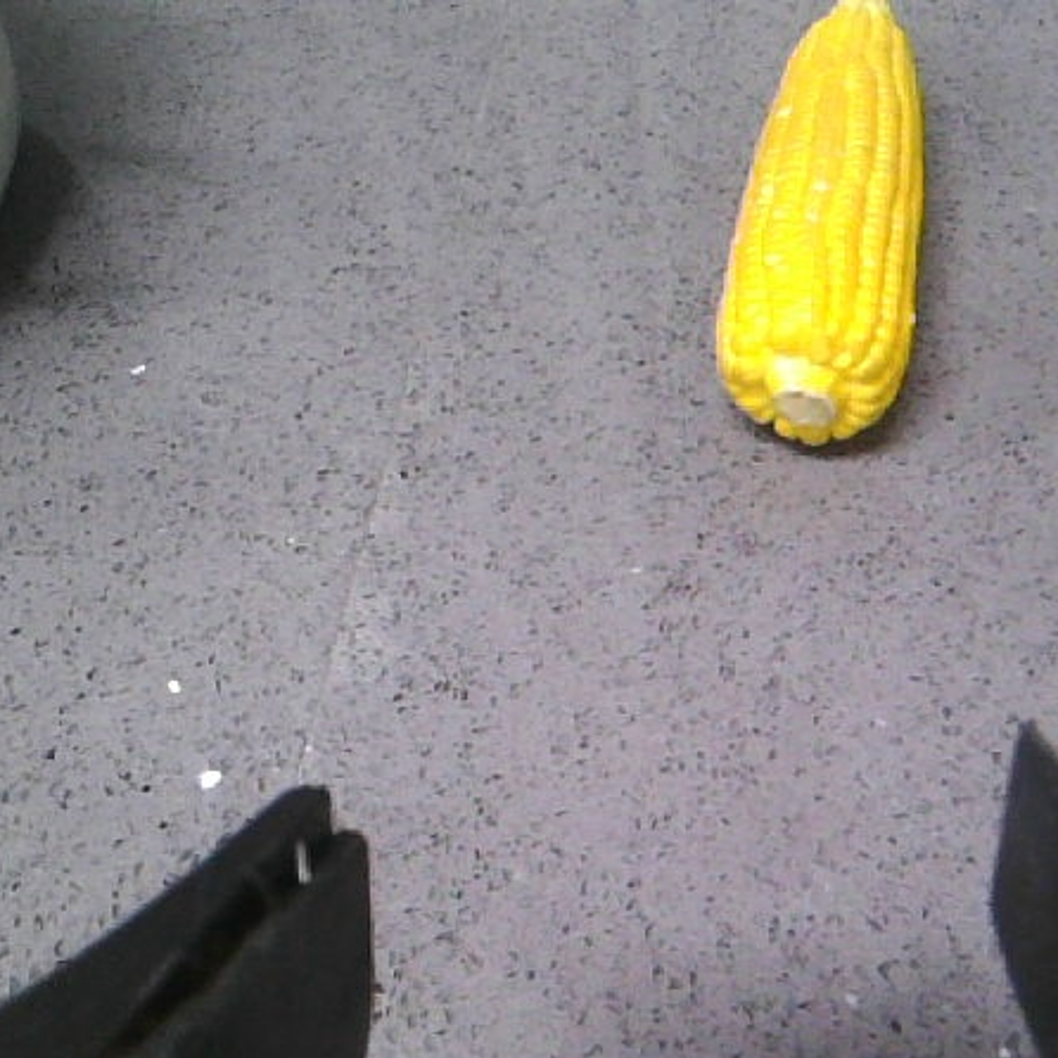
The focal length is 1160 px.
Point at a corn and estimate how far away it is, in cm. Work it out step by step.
Location: (814, 314)
Edge pixels: (742, 214), (919, 228)
Apparent size = √((919 − 742)² + (228 − 214)²) = 178 px
Physical size ≈ 4.8 cm
Distance = focal length × physical size / apparent size = 1160 × 4.8 / 178 = 31.3 cm
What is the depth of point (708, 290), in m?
0.357
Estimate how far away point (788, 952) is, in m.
0.250
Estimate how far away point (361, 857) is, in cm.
11.6
